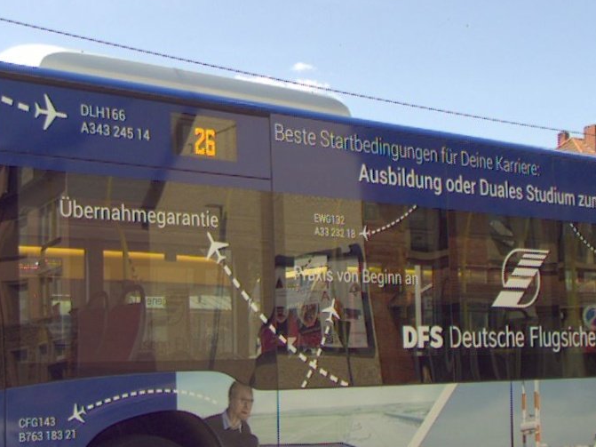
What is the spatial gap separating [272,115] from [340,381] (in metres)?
1.63

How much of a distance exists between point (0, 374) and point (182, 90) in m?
1.84

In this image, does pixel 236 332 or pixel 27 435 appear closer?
pixel 27 435

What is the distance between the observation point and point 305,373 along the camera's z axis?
5.41 metres

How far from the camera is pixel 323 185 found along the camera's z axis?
564cm

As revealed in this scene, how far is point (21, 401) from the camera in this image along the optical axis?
4.18 meters

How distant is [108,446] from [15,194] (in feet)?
8.46

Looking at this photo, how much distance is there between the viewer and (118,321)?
4748 millimetres

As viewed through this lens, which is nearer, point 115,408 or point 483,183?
point 115,408

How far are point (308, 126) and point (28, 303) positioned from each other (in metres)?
2.36

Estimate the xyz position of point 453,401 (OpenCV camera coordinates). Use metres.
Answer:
(1.04, 1.17, 6.13)

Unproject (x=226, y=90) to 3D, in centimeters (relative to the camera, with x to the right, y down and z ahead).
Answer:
(-43, -74, 521)

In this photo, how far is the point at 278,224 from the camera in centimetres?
810

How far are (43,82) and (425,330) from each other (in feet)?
9.76

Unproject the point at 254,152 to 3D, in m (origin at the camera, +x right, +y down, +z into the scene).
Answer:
(-0.27, -0.40, 5.32)

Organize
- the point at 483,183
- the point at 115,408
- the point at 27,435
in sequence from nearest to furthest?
the point at 27,435, the point at 115,408, the point at 483,183

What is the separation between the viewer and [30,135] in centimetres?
436

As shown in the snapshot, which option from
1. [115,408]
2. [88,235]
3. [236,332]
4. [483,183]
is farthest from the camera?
[236,332]

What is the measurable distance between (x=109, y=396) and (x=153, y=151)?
1320mm

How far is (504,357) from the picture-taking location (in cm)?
652

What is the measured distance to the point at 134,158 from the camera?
473 cm

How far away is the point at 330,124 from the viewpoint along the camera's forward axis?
577cm

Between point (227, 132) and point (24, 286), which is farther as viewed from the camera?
point (24, 286)
